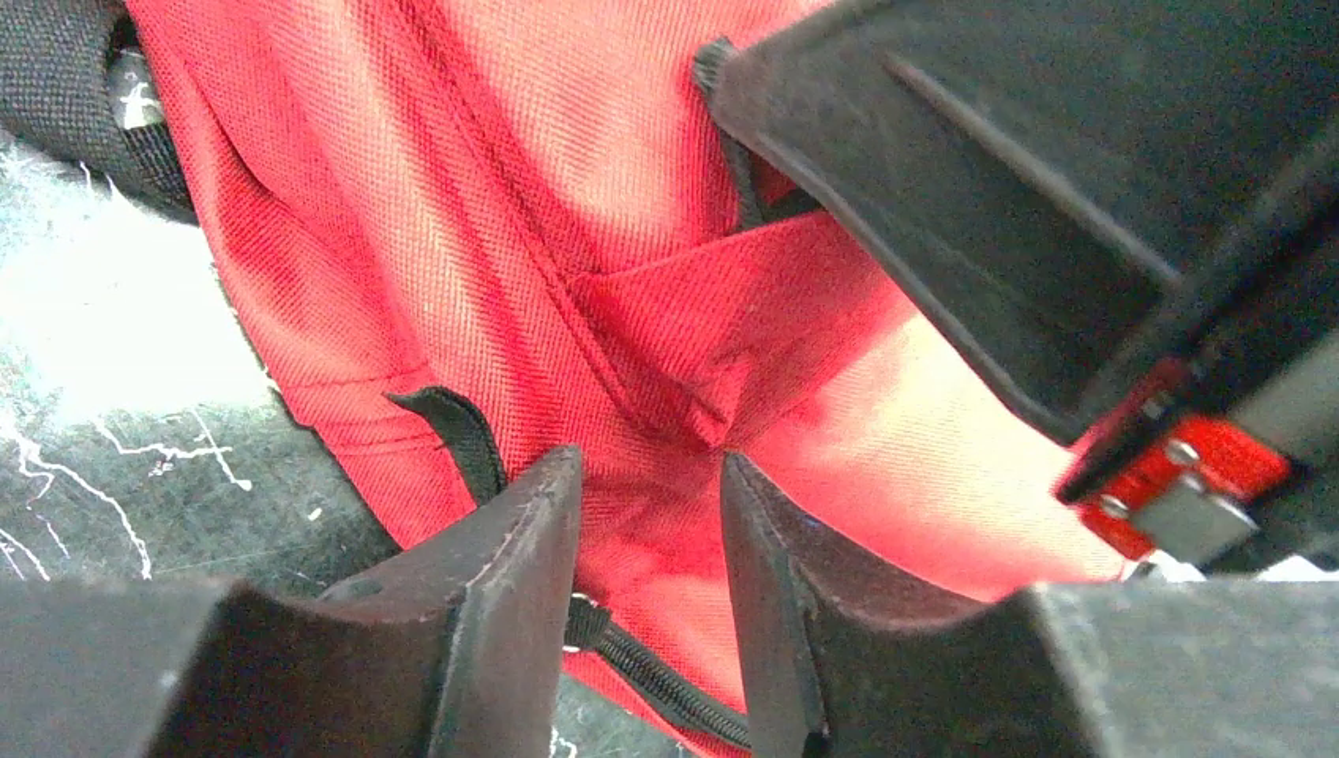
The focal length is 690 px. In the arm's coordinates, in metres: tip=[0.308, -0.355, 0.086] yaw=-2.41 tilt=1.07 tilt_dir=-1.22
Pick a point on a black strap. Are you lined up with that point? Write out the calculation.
Black strap: at (686, 706)
Spot straight below the gripper: (646, 466)
Offset right in the picture ≈ 0.025 m
Offset up in the picture ≈ -0.062 m
Picture right, in the arm's axes = (cos(yaw), sin(yaw)) = (cos(-2.41), sin(-2.41)) = (-0.744, -0.668)
Picture up, in the arm's axes = (-sin(yaw), cos(yaw)) = (0.668, -0.744)
Move = offset right × picture right + offset up × picture up = 0.025 × (-0.744, -0.668) + (-0.062) × (0.668, -0.744) = (-0.060, 0.029) m
Goal = tip + move = (0.308, -0.355) + (-0.060, 0.029) = (0.248, -0.326) m
Length of the move = √((-0.060)² + 0.029²) = 0.067 m
Lined up (within 0.02 m)? 0.067 ≥ 0.02, so no
